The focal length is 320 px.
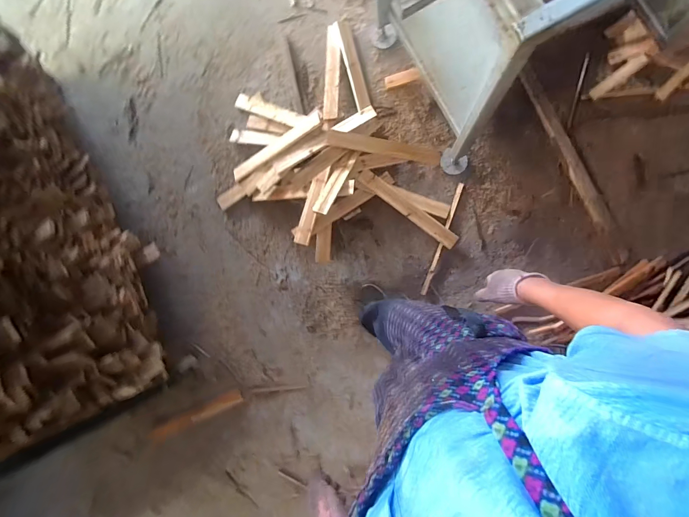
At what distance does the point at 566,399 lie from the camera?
0.623 feet

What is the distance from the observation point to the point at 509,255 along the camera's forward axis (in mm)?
1359

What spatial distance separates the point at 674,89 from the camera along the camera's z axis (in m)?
1.28

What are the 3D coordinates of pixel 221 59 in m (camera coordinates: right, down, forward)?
(-0.594, -0.960, 1.551)

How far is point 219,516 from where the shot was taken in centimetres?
136.1

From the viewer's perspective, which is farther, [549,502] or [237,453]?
[237,453]

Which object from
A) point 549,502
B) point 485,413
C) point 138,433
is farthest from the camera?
point 138,433

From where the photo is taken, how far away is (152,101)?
1.60m

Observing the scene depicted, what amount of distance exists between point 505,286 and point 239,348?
1.19 meters

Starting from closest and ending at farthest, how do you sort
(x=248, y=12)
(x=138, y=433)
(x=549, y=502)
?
1. (x=549, y=502)
2. (x=138, y=433)
3. (x=248, y=12)

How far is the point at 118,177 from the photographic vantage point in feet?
5.00

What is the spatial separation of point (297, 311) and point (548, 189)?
3.903 ft

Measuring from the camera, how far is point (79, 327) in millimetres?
940

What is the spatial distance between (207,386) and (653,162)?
2.09 metres

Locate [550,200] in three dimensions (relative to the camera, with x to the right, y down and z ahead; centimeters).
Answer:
(85.4, -24.0, 133.0)

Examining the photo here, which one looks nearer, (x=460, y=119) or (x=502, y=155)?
(x=460, y=119)

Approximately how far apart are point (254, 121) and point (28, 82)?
867 mm

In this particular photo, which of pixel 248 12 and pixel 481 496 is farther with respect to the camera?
pixel 248 12

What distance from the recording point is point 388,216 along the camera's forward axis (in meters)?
1.43

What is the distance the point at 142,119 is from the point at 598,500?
200.8 cm

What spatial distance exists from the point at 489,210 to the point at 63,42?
2243 millimetres

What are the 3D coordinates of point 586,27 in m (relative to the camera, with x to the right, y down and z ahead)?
(0.956, -0.914, 1.267)

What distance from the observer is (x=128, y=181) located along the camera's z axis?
1.54 metres
